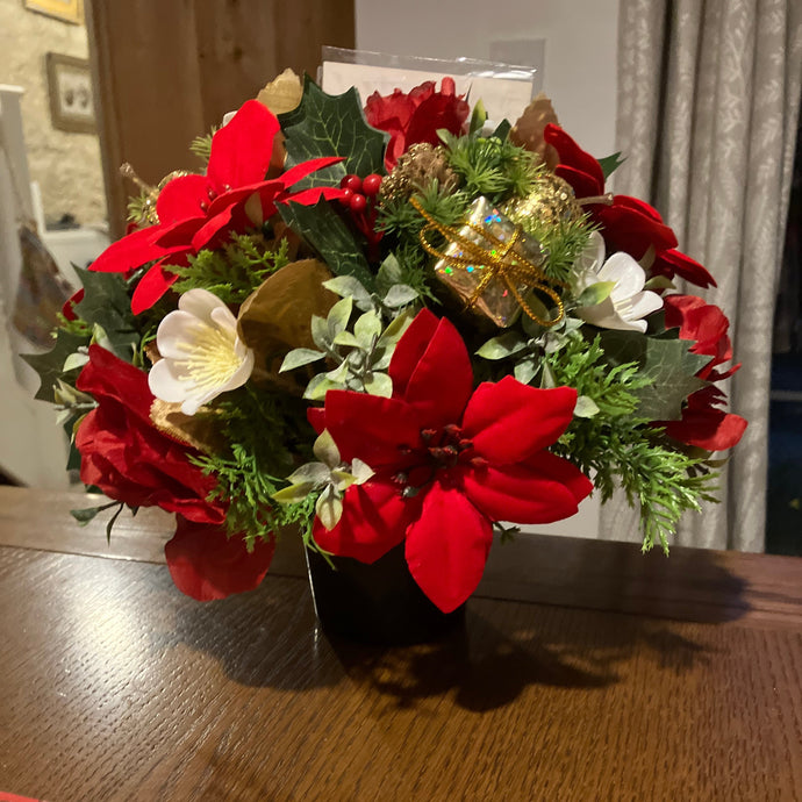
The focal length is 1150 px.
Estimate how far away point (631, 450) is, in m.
0.518
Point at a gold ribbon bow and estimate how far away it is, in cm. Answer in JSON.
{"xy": [493, 264], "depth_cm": 49.4}
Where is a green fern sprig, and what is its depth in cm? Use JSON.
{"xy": [233, 267], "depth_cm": 51.6}
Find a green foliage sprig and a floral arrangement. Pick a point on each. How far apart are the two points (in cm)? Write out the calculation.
Green foliage sprig: pixel (625, 443), depth ~ 52.1 cm
Floral arrangement: pixel (389, 342), depth ~ 49.5 cm
Difference across the image ~ 11.5 cm
Depth difference = 52.1 - 49.5 = 2.6 cm
Straight-line distance = sqrt(difference across the image**2 + depth difference**2) = sqrt(11.5**2 + 2.6**2) = 11.8 cm
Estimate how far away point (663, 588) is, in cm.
65.6
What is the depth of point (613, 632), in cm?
60.6
